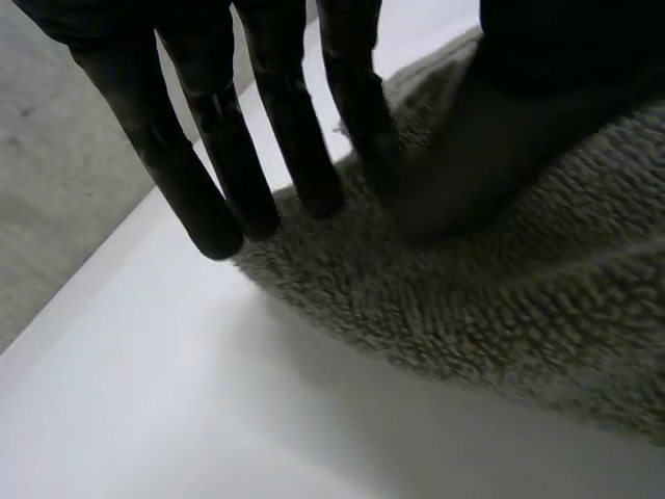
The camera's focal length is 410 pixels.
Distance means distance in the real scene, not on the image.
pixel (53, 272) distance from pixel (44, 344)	0.126 m
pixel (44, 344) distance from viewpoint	0.419 m
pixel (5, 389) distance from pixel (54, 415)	0.124 m
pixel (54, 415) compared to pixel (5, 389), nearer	pixel (54, 415)
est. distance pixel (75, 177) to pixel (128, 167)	0.069 m
